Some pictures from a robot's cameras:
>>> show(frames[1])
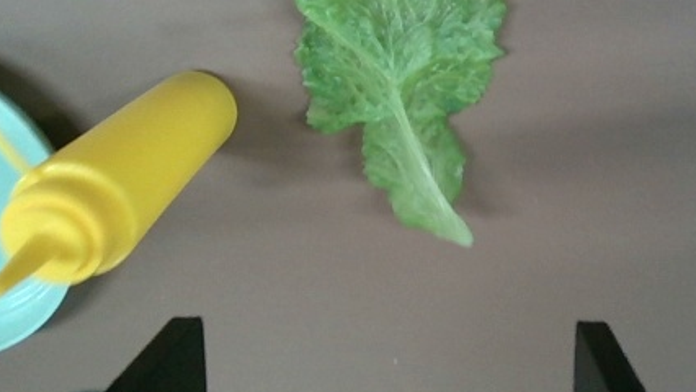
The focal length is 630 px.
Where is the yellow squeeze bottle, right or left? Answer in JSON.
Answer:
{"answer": "left"}
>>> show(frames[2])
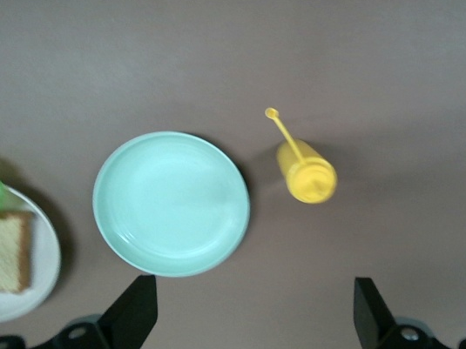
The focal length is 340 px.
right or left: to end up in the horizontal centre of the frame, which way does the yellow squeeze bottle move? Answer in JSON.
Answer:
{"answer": "left"}
